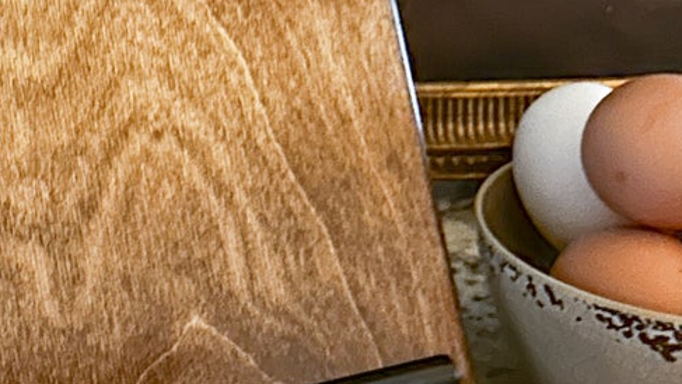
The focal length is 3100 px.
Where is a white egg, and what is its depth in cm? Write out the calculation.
Position in the image: (560, 163)
Endpoints: (558, 87), (565, 244)
Span in pixels = √((565 − 558)² + (244 − 87)²) = 157 px
Actual span ≈ 4.5 cm
Depth = focal length × actual span ÷ span in pixels = 3100 × 4.5 ÷ 157 = 88.9 cm
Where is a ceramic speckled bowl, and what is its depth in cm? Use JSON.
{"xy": [679, 359], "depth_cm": 81.8}
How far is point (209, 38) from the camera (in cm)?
80.7
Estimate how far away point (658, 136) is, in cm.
84.1
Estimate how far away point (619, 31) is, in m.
1.027
